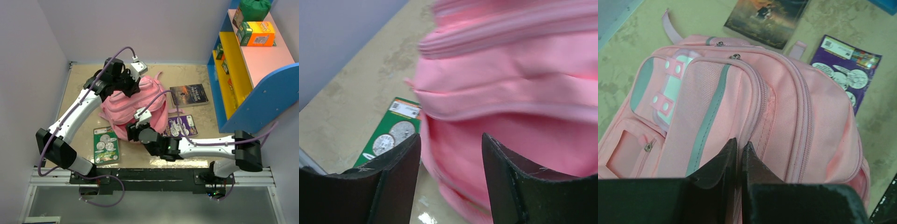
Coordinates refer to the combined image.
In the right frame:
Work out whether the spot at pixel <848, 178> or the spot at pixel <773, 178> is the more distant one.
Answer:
the spot at pixel <848, 178>
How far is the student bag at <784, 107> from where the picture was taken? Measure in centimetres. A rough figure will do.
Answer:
approx. 15 cm
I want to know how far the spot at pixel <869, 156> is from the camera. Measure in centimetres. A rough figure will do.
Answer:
approx. 39 cm
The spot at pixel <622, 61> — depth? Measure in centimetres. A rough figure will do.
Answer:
approx. 41 cm
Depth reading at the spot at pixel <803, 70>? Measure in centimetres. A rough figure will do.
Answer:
approx. 16 cm
